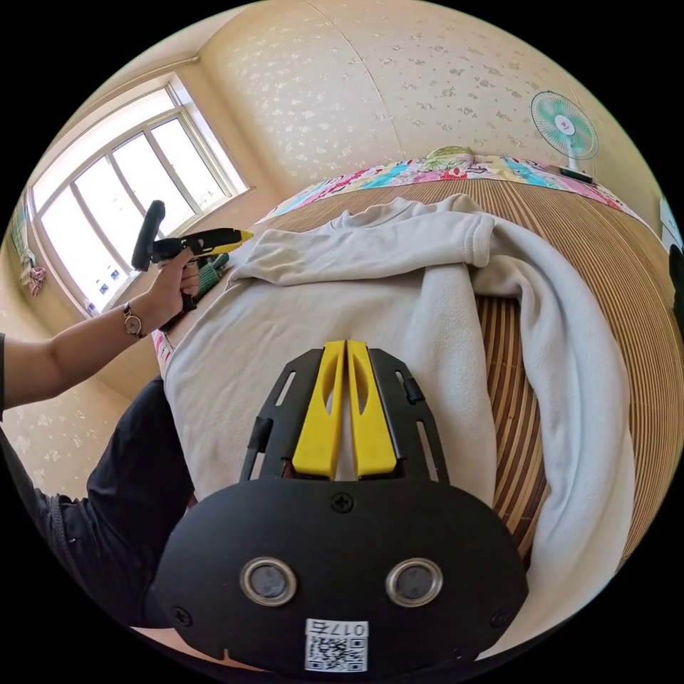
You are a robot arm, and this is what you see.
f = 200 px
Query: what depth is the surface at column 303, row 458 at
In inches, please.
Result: About 2.4 inches.
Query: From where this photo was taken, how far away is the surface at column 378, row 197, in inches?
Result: About 23.3 inches.
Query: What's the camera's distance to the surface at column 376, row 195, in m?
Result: About 0.618 meters.
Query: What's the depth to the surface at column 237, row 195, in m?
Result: About 1.620 meters.
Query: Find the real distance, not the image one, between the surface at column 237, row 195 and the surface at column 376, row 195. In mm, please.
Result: About 1958 millimeters.
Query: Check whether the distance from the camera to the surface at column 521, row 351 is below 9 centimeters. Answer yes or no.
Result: No.
